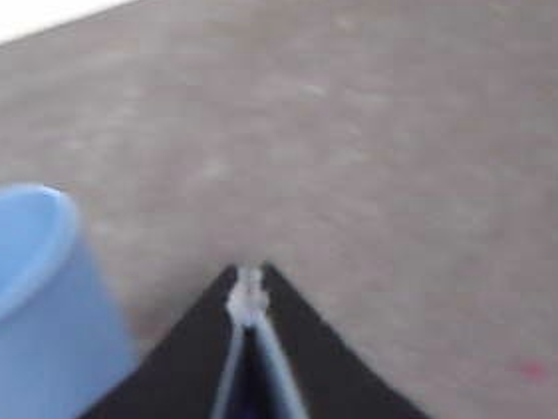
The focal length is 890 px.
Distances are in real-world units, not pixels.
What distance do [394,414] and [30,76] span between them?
712mm

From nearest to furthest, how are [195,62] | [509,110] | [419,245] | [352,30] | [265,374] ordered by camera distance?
[265,374] → [419,245] → [509,110] → [352,30] → [195,62]

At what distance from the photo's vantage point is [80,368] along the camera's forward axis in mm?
320

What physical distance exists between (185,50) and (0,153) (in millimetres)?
157

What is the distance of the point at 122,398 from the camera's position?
9.3 cm

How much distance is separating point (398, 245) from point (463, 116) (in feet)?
0.32

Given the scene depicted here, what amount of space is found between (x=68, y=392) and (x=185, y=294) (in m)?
0.12

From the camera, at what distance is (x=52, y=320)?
0.30 meters

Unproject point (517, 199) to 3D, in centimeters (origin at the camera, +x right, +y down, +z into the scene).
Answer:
(10.6, -0.5, 40.5)

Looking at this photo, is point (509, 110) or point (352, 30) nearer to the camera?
point (509, 110)

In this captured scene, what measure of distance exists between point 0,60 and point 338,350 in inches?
30.53

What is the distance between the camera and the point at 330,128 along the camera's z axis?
0.51 metres

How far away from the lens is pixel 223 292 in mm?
120

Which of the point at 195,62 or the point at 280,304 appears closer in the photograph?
the point at 280,304

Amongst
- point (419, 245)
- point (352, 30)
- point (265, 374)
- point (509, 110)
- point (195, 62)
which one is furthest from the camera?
point (195, 62)

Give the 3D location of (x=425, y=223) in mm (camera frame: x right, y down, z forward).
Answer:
(67, 6, 415)

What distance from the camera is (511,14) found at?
534 millimetres

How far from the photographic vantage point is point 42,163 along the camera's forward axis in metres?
0.61

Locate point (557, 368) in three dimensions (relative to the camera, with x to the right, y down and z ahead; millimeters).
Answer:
(98, 55, 328)

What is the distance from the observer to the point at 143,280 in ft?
1.51

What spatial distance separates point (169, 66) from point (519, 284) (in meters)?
0.37

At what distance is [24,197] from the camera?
1.158 ft

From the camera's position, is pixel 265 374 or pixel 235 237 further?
pixel 235 237
